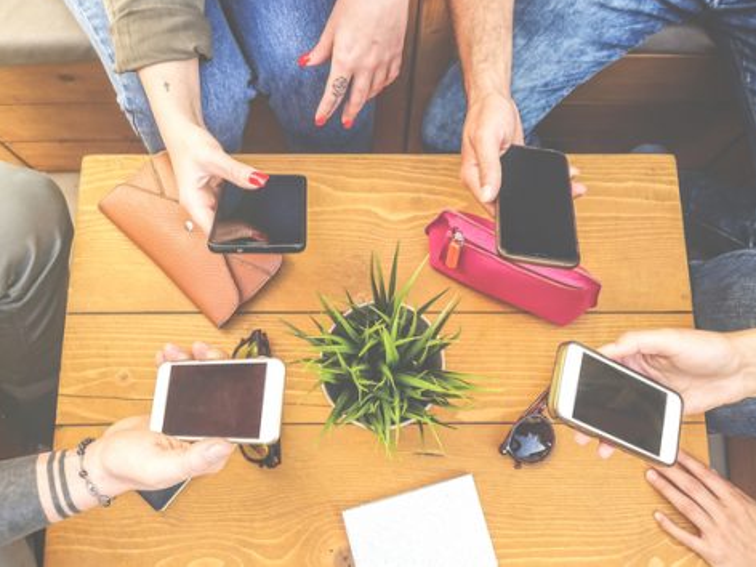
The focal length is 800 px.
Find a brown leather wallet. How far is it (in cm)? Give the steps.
Position in the image: (184, 245)
Edges: (120, 184), (245, 301)
Size in the image = √((245 - 120)² + (301 - 184)²) = 171 px
Actual size ≈ 20.6 cm
Depth = focal length · actual size / size in the image = 800 · 20.6 / 171 = 96.4 cm
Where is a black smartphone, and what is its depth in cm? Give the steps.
Position in the image: (537, 209)
Edges: (527, 148), (546, 265)
Size in the image = √((546 - 527)² + (265 - 148)²) = 119 px
Actual size ≈ 13.6 cm
Depth = focal length · actual size / size in the image = 800 · 13.6 / 119 = 91.4 cm
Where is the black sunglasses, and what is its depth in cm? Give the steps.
Position in the image: (258, 449)
Edges: (252, 330), (265, 466)
Size in the image = √((265 - 252)² + (466 - 330)²) = 137 px
Actual size ≈ 15.3 cm
Depth = focal length · actual size / size in the image = 800 · 15.3 / 137 = 89.3 cm
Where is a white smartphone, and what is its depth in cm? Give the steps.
Position in the image: (220, 401)
Edges: (154, 402), (281, 399)
Size in the image = √((281 - 154)² + (402 - 399)²) = 127 px
Actual size ≈ 12.9 cm
Depth = focal length · actual size / size in the image = 800 · 12.9 / 127 = 81.3 cm
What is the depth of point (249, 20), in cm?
119.2
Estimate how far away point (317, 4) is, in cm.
118.5
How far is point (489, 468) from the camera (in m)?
0.900
